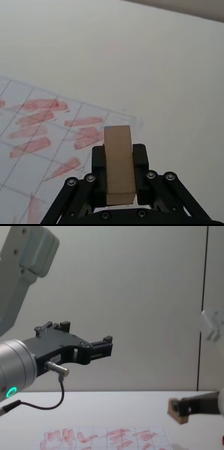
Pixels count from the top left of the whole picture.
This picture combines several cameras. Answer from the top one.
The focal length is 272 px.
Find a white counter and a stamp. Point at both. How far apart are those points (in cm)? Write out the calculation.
White counter: at (181, 69), depth ≈ 35.4 cm
Stamp: at (118, 164), depth ≈ 15.8 cm
Gap across the image ≈ 10.9 cm
Depth gap = 35.4 - 15.8 = 19.6 cm
Total distance = √(gap across the image² + depth gap²) = √(10.9² + 19.6²) = 22.4 cm
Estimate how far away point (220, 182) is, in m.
0.266
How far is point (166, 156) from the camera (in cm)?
28.5
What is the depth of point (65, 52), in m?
0.375
